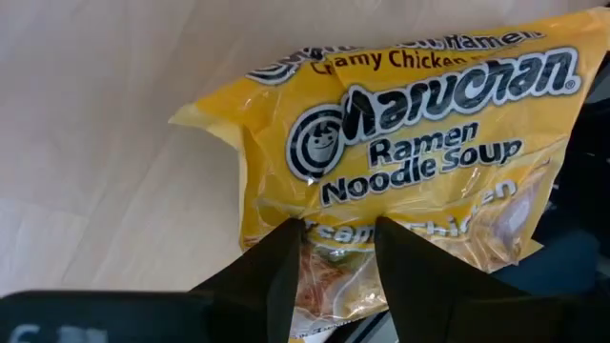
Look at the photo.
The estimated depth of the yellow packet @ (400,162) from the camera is 9.5 centimetres.
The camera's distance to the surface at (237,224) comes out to 11.5 centimetres.
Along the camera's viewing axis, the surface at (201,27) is 8.1 centimetres out.
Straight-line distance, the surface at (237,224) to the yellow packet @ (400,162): 6.2 centimetres.
